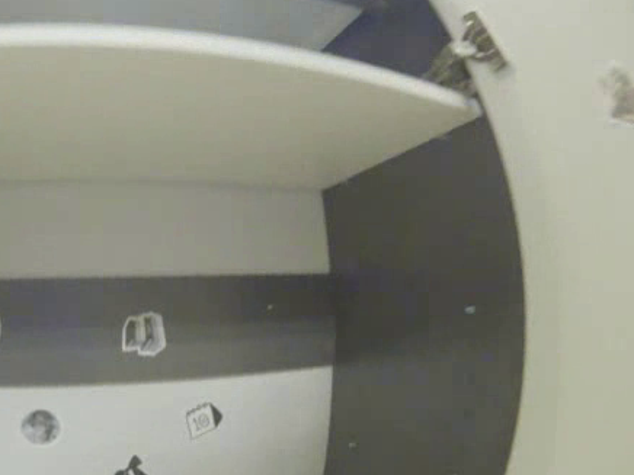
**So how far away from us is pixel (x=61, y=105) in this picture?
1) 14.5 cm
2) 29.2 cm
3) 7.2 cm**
2

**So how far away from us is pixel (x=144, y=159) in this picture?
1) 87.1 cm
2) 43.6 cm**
2

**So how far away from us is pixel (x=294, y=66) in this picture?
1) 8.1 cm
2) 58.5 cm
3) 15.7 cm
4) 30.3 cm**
4

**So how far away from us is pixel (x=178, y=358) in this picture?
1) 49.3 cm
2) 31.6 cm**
1

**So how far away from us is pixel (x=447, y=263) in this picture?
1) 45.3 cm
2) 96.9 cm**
1

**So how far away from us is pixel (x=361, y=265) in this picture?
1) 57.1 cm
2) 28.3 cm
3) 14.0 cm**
1

